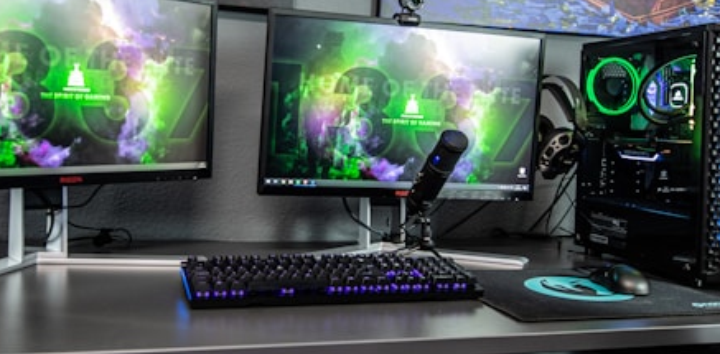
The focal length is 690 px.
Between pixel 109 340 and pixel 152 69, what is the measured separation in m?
0.61

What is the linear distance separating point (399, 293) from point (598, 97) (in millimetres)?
770

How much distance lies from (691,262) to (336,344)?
777mm

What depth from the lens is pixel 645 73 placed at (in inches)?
55.9

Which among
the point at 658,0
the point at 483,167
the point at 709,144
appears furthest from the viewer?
the point at 658,0

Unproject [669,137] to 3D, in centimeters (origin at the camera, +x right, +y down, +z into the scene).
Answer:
(58, -8, 136)

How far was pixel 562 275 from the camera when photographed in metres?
1.30

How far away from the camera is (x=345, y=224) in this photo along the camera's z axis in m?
1.68

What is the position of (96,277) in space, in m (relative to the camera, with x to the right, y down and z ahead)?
(-0.44, 0.17, 1.13)

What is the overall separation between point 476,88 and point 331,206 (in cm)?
45

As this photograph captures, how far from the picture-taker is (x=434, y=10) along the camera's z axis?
5.56 ft

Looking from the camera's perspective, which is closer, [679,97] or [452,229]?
[679,97]

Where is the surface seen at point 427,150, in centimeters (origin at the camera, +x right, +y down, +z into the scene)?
(14, -6, 146)

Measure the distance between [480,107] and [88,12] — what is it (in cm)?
81

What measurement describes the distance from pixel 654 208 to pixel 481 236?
0.48 m

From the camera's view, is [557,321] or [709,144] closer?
[557,321]

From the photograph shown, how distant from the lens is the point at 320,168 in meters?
1.39

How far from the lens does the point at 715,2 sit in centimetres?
197

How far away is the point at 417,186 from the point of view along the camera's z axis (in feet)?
4.20

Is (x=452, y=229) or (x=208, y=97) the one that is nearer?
(x=208, y=97)

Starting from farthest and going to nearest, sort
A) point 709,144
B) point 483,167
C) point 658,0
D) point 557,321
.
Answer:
1. point 658,0
2. point 483,167
3. point 709,144
4. point 557,321

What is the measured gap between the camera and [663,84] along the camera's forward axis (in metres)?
1.37

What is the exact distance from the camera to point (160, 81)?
128cm
